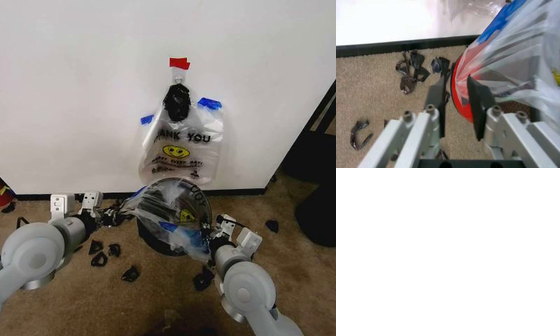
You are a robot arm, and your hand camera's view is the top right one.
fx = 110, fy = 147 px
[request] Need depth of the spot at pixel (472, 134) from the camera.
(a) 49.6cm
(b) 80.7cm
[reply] (a) 49.6cm
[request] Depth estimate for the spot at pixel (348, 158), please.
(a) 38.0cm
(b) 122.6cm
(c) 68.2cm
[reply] (a) 38.0cm
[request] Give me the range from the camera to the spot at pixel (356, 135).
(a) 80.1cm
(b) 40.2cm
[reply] (b) 40.2cm
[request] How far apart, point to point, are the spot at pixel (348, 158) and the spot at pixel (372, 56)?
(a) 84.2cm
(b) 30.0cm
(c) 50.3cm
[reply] (b) 30.0cm
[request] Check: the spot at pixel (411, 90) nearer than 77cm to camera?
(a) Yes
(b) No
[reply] (a) Yes
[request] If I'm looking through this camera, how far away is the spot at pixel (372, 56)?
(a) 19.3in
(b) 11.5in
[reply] (a) 19.3in
